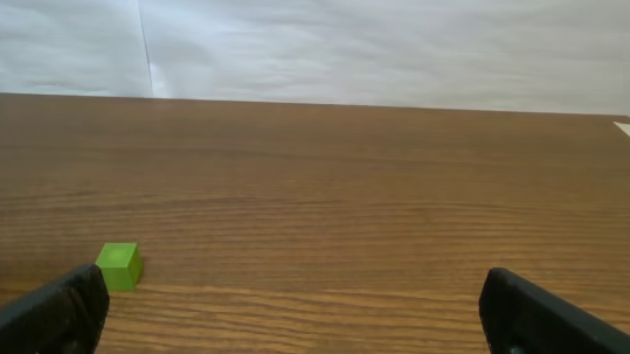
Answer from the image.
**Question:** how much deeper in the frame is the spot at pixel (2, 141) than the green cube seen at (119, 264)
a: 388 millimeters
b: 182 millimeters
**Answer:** b

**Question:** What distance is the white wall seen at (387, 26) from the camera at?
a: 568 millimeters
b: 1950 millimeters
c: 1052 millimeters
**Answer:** a

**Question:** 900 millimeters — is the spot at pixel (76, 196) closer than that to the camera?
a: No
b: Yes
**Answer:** b

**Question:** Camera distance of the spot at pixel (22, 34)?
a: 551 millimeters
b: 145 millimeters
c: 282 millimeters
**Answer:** a

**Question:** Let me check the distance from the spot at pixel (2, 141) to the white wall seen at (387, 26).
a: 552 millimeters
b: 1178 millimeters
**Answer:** a

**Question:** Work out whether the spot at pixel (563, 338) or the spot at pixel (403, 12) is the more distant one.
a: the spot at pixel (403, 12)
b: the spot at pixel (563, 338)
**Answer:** a

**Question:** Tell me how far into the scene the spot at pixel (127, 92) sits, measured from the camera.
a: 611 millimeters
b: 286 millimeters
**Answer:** a

